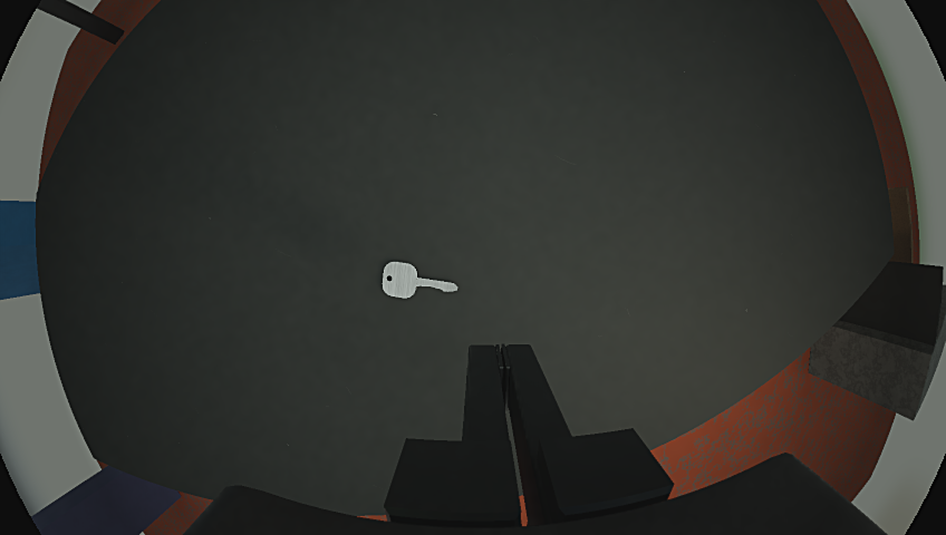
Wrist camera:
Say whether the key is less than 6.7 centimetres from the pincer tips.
Nope
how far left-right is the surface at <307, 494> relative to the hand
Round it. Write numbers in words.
Left: eighteen centimetres
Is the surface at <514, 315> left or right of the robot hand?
Right
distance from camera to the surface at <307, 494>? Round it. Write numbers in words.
Twenty-three centimetres
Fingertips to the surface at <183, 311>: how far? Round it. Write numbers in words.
Thirty-two centimetres
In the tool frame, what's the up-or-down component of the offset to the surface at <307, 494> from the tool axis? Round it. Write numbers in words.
Down: twenty centimetres
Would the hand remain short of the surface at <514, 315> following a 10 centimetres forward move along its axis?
Nope
